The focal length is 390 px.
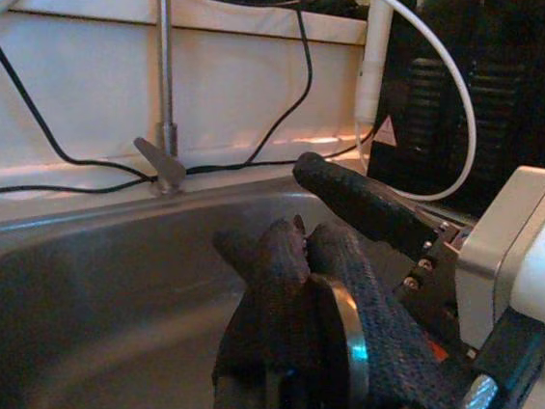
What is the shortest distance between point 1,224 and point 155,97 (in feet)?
0.743

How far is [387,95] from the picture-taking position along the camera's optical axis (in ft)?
1.839

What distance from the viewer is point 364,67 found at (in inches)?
23.77

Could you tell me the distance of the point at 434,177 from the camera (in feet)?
1.704

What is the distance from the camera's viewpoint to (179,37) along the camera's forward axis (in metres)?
0.492

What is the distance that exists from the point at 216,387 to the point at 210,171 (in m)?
0.529

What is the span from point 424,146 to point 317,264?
19.50 inches

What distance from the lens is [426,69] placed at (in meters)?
0.506

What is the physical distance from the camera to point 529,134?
0.427 m

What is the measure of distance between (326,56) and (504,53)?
0.277 metres

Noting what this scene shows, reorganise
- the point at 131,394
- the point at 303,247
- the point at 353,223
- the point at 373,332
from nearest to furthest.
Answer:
the point at 373,332 < the point at 303,247 < the point at 353,223 < the point at 131,394

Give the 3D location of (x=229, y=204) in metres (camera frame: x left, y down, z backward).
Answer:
(0.056, 0.001, -0.506)

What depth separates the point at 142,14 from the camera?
44.1 centimetres

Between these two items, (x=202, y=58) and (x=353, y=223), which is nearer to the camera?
(x=353, y=223)

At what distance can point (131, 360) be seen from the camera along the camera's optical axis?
1.505ft

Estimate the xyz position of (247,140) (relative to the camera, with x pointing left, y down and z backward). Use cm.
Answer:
(3.9, -10.0, -61.4)

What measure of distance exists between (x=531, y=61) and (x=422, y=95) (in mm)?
127

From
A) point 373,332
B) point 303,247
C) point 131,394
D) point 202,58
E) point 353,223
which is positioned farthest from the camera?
point 202,58

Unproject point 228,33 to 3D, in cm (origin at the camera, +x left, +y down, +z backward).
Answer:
(6.0, -23.1, -53.0)

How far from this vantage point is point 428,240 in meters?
0.167

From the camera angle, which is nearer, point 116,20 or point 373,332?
point 373,332

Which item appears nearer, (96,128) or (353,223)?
(353,223)
